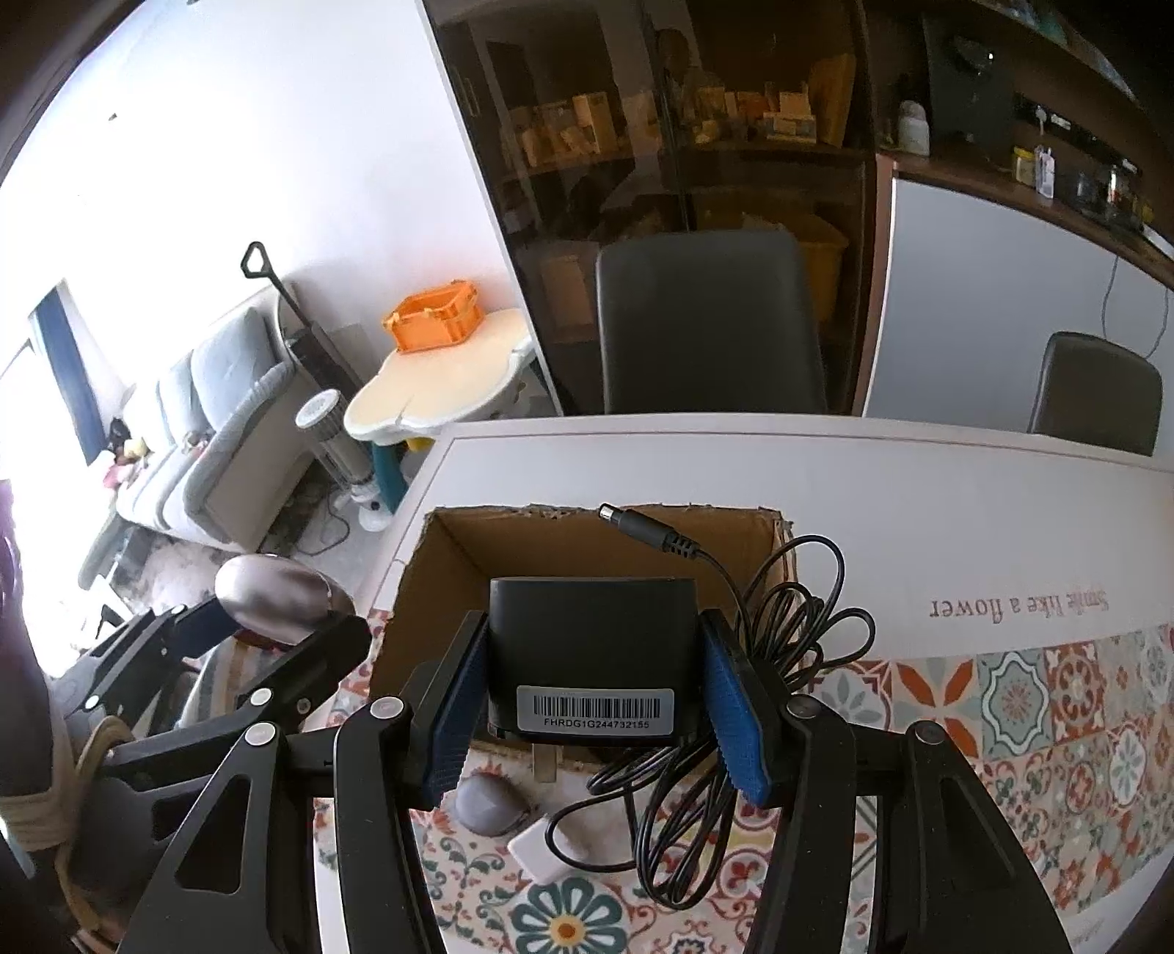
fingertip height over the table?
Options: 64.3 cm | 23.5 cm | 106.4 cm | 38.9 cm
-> 23.5 cm
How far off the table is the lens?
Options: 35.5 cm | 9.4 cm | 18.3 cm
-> 35.5 cm
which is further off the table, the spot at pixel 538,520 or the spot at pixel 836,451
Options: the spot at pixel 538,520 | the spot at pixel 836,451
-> the spot at pixel 538,520
